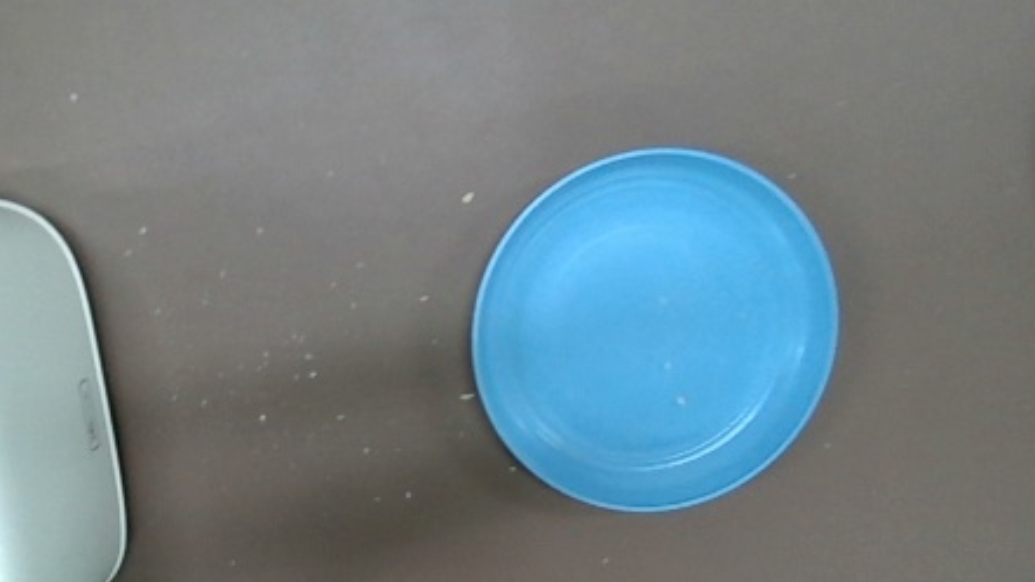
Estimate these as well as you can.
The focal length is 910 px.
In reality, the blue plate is 20 centimetres wide.
